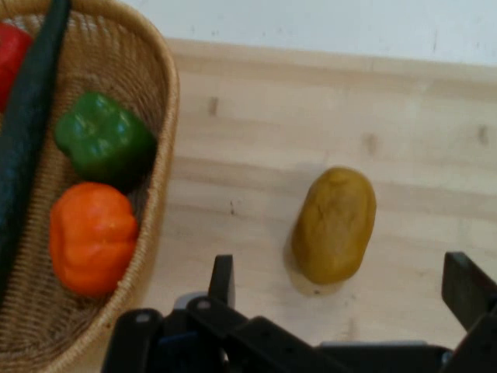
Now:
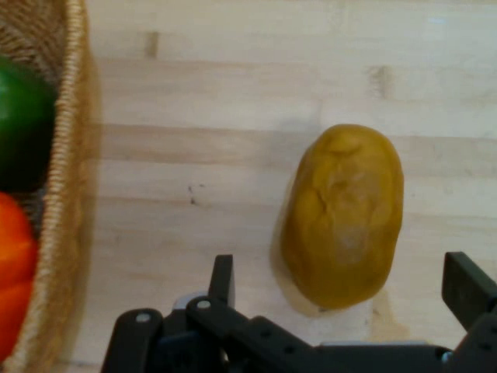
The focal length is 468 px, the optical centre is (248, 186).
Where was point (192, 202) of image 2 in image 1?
[232, 213]
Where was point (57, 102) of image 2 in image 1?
[161, 136]
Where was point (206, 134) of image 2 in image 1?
[245, 169]
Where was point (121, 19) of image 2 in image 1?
[193, 87]
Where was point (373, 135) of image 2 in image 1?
[358, 174]
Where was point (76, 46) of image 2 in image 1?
[174, 104]
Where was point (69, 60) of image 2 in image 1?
[169, 112]
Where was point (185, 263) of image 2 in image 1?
[224, 254]
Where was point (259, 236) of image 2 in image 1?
[277, 240]
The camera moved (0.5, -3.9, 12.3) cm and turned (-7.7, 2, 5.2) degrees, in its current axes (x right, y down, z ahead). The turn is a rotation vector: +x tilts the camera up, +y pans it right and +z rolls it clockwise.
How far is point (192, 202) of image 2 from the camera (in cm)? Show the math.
In image 1: (232, 213)
Lens distortion: small
Corrected for the turn = (232, 213) rotated by (7.7, -2, -5.2) degrees = (215, 152)
Shift in y = 152 - 202 = -50 px
Pixels from centre = 152 - 186 = -34 px
Depth = (focal length * move down - pixels from centre * move ahead) / shift = (468 * (-3.9) - (-34) * 12.3) / (-50) = (-1825.2 - (-418.2)) / (-50) = -1407 / (-50) = 28.1 cm
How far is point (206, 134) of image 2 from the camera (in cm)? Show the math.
In image 1: (245, 169)
Lens distortion: small
Corrected for the turn = (245, 169) rotated by (7.7, -2, -5.2) degrees = (224, 106)
Shift in y = 106 - 134 = -28 px
Pixels from centre = 106 - 186 = -80 px
Depth = (focal length * move down - pixels from centre * move ahead) / shift = (468 * (-3.9) - (-80) * 12.3) / (-28) = (-1825.2 - (-984)) / (-28) = -841.2 / (-28) = 30.0 cm
